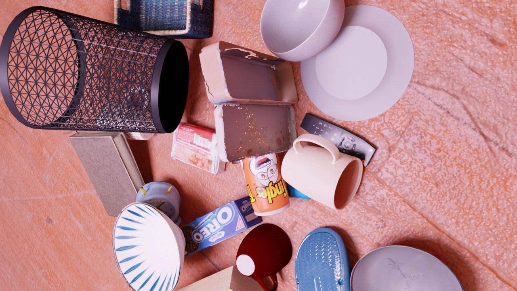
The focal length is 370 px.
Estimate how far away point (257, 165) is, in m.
0.570
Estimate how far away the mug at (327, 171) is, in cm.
56.1
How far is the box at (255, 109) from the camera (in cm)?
53.0
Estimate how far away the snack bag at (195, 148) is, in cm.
70.9
